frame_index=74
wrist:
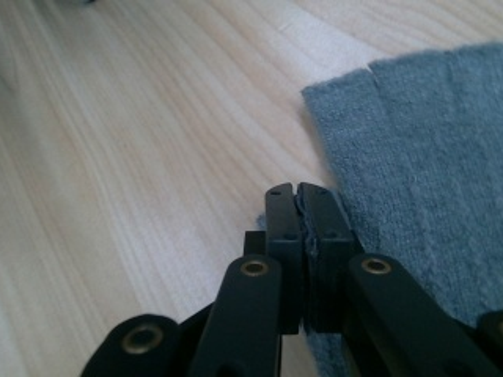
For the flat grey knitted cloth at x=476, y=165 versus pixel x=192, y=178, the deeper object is pixel x=192, y=178.
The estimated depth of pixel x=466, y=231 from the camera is 8.5 centimeters.
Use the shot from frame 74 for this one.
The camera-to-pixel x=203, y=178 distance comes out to 12.5 centimeters.
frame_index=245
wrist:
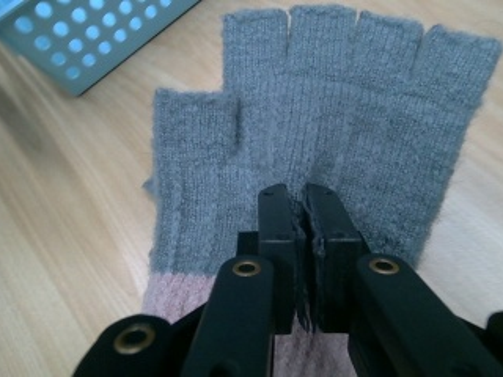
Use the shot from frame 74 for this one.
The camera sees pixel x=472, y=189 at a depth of 8.7 centimeters.
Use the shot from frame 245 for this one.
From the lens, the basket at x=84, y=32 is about 24.3 centimeters away.
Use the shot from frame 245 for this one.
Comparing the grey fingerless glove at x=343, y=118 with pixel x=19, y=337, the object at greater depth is pixel x=19, y=337.
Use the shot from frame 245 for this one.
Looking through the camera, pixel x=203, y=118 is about 13.2 centimeters away.
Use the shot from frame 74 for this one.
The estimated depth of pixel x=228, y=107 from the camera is 12.9 centimeters.
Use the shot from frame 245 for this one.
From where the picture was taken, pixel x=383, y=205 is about 12.0 centimeters away.
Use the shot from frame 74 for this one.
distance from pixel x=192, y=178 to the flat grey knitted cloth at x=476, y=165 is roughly 9.0 centimeters
